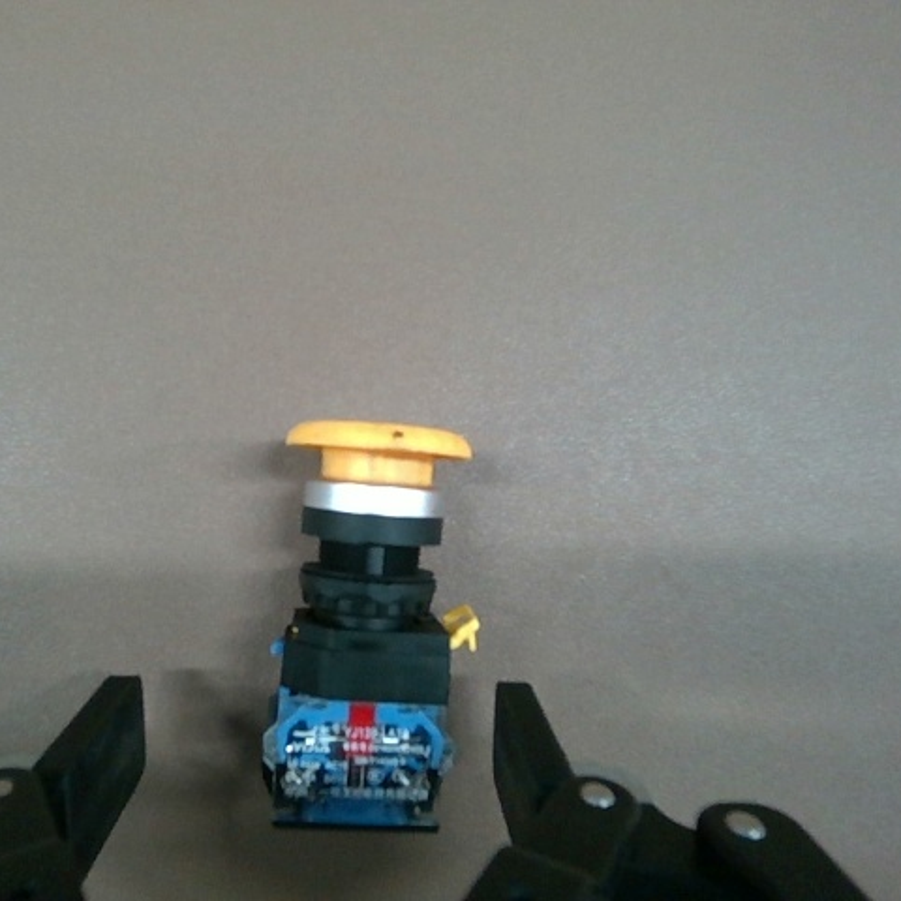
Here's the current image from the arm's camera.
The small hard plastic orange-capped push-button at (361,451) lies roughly 7 cm from the fingertips.
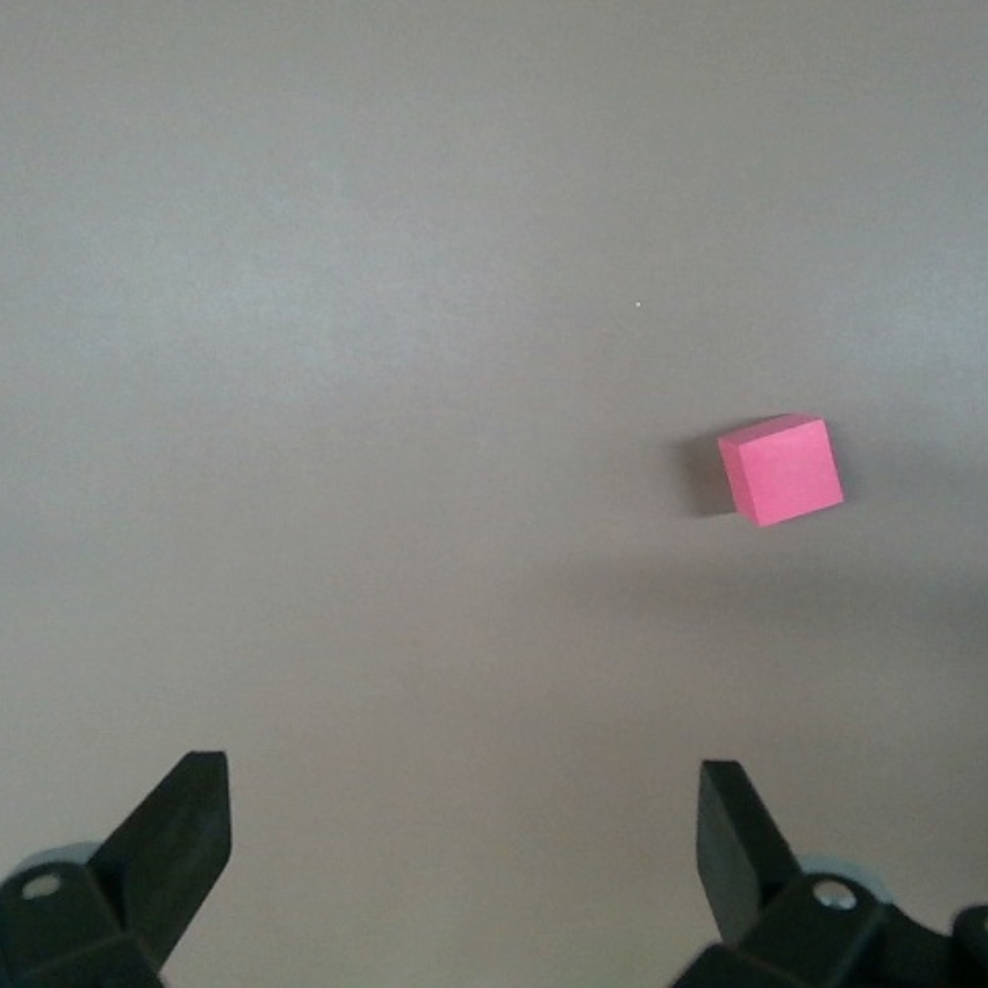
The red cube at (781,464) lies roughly 43 cm from the fingertips.
